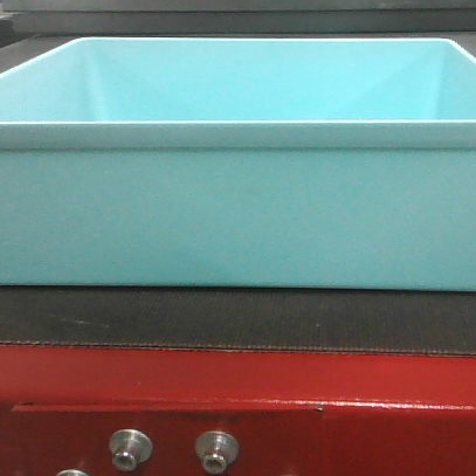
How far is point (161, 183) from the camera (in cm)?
29.6
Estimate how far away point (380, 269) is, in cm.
30.9
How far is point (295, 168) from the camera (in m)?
0.290
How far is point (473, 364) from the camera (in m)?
0.271
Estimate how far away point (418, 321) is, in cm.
29.7
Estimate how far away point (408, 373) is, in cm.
26.5
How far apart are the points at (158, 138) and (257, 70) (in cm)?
23.7
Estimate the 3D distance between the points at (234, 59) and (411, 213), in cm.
26.4
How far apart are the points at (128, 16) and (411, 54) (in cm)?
80.3
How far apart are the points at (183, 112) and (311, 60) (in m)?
0.124
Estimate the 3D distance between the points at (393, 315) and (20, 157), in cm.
20.9
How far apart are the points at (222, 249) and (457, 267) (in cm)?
12.6
